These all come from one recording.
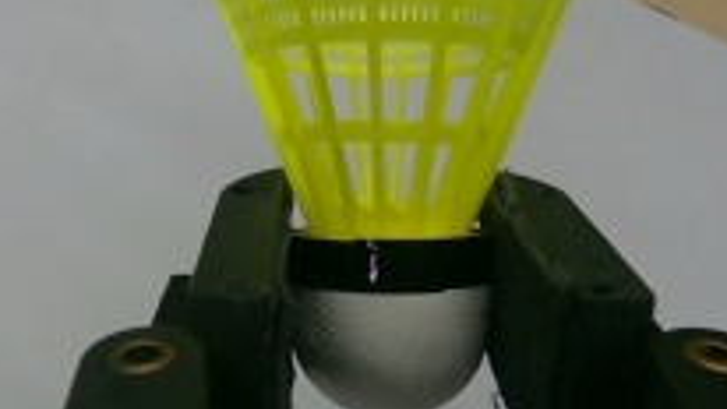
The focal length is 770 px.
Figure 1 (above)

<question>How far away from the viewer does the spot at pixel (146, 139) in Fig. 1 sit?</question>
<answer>28.3 centimeters</answer>
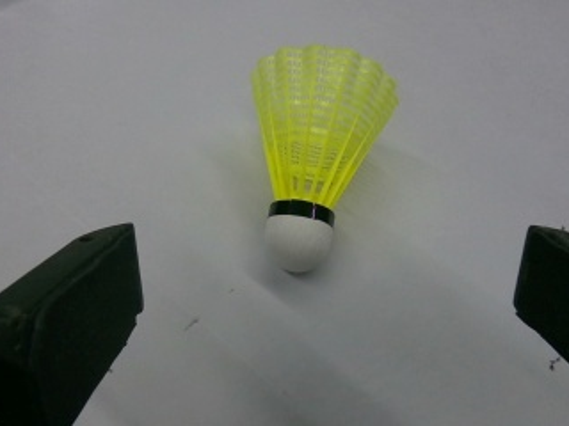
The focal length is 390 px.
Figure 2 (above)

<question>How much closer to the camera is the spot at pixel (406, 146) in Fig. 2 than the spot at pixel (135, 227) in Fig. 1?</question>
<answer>6.3 centimeters</answer>
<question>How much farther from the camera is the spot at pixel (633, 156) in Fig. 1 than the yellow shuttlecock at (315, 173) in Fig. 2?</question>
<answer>17.5 centimeters</answer>
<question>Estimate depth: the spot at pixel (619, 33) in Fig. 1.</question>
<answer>36.3 centimeters</answer>
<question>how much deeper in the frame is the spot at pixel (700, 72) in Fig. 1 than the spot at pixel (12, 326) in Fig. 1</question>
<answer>12.0 centimeters</answer>
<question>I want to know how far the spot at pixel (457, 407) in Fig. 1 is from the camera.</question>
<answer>24.5 centimeters</answer>
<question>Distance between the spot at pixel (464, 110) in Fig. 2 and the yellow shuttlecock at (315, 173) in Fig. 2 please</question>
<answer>12.4 centimeters</answer>
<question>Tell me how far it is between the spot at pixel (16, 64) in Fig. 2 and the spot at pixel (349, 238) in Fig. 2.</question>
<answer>20.6 centimeters</answer>
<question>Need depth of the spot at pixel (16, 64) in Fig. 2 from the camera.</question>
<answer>21.7 centimeters</answer>
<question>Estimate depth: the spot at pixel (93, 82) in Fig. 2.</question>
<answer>21.2 centimeters</answer>
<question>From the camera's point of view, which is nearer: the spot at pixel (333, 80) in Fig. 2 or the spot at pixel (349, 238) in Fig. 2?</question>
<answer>the spot at pixel (333, 80) in Fig. 2</answer>
